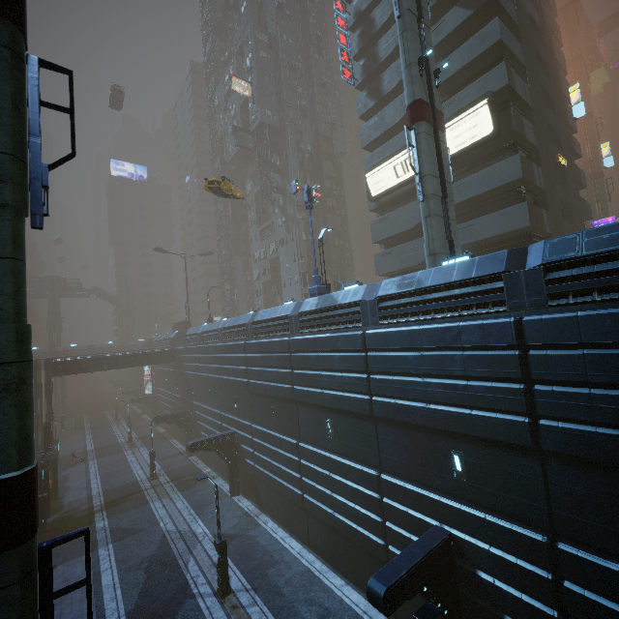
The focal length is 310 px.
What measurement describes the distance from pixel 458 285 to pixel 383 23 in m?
28.3

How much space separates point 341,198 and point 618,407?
159 feet

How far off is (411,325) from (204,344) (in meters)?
24.5

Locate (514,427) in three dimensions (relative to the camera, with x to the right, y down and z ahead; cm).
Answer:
(587, 340, 888)

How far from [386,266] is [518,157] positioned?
37.7 feet

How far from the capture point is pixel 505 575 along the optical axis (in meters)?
9.17

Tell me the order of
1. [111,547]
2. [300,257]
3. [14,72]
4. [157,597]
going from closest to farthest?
[14,72] < [157,597] < [111,547] < [300,257]

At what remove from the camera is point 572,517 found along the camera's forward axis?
317 inches

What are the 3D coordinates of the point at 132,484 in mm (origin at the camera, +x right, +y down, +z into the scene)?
(-16085, 15908, 28203)

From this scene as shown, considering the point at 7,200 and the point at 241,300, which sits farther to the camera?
the point at 241,300

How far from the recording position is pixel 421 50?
15016 mm

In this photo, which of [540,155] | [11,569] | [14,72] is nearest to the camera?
[11,569]

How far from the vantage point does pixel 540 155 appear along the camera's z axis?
69.5 ft

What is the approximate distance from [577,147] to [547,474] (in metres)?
33.5

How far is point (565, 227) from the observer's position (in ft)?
74.6

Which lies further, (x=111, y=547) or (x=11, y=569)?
(x=111, y=547)

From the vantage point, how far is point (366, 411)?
13445 mm

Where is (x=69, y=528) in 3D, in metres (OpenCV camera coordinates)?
(-16.99, 15.48, 21.88)

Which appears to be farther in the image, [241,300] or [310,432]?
[241,300]

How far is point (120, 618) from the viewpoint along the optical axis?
14.1 meters

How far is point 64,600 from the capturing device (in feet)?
50.7

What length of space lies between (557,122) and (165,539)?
42.1m

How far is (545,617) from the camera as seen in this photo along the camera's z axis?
330 inches
